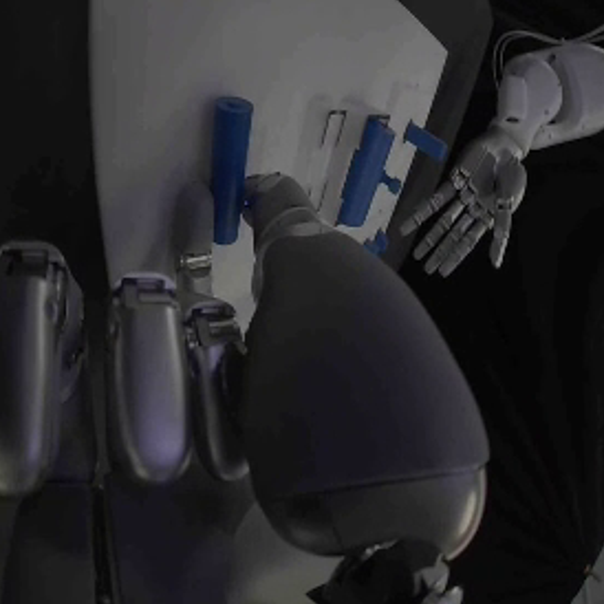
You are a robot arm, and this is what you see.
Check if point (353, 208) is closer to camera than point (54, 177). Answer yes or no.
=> no
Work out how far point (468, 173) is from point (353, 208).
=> 22.1 cm
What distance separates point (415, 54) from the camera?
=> 18.1 cm
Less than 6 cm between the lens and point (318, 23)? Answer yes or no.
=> no
